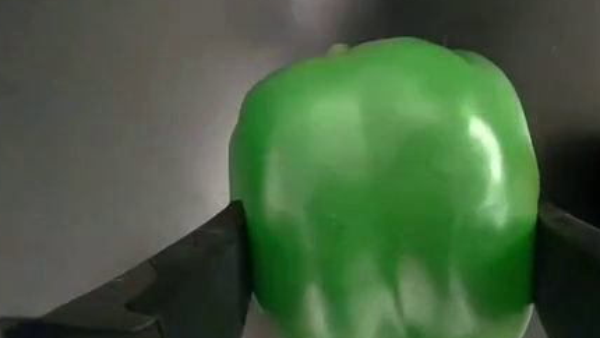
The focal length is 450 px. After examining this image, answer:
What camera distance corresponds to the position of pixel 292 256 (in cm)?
8.7

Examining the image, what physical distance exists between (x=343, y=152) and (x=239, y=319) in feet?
0.132

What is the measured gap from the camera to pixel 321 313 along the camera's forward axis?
3.39 inches

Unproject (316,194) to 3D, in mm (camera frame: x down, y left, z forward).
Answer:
(5, -3, 84)

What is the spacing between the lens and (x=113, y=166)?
6.30 inches

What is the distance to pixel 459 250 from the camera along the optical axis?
0.267ft

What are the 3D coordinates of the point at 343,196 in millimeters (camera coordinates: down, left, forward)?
(5, -8, 83)

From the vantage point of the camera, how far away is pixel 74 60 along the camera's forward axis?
0.539 feet

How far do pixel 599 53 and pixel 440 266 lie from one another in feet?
0.466

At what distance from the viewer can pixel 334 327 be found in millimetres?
86

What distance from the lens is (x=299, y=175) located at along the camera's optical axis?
84 millimetres

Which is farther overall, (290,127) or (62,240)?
(62,240)

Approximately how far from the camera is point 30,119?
0.162m

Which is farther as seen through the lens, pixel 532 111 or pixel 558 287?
pixel 532 111

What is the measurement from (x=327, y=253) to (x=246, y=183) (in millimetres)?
21

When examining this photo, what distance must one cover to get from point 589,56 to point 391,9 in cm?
8.3

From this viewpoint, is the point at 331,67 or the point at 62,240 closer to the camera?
the point at 331,67
